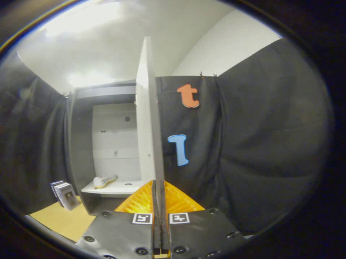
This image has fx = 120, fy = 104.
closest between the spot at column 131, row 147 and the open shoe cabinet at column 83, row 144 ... open shoe cabinet at column 83, row 144
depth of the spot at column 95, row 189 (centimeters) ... 39.6
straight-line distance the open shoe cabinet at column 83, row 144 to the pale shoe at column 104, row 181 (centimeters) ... 25.4
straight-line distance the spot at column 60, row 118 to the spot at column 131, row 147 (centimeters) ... 76.6
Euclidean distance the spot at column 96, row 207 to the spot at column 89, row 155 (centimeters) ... 37.0
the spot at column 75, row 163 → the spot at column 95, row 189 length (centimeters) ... 17.2
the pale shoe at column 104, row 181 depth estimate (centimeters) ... 45.0
